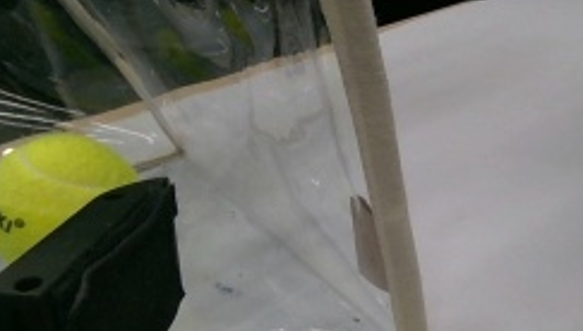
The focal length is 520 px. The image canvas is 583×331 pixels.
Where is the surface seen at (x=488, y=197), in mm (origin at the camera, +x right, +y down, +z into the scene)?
(102, 17, 259)

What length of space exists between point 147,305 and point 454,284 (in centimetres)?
15.3

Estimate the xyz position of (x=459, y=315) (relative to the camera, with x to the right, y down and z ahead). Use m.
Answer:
(0.065, 0.058, 0.192)

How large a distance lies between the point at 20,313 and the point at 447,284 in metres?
0.175

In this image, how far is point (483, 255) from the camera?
0.721 ft

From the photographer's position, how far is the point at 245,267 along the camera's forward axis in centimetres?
24.4

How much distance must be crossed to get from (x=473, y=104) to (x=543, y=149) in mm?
84

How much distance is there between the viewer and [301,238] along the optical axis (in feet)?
0.843

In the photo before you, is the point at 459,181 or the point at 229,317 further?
the point at 459,181

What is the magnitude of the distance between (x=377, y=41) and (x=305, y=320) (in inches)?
4.73

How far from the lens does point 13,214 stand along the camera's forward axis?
0.731 ft

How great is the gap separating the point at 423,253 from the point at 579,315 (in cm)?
7.1

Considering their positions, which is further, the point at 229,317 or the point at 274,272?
the point at 274,272

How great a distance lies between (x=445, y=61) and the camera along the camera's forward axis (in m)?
0.464

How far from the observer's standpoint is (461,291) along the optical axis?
0.203m

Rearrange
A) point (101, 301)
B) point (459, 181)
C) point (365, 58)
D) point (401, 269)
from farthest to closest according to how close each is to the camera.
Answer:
point (459, 181)
point (401, 269)
point (365, 58)
point (101, 301)

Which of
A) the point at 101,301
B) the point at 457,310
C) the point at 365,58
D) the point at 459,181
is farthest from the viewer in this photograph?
the point at 459,181

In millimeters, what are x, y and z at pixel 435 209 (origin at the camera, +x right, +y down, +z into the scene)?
(73, 22, 258)

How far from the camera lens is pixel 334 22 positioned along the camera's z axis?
0.422ft

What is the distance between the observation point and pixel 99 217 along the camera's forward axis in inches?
3.41

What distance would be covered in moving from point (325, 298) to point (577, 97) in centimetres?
25.4

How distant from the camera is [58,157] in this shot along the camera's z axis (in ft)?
0.765

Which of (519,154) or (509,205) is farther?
(519,154)
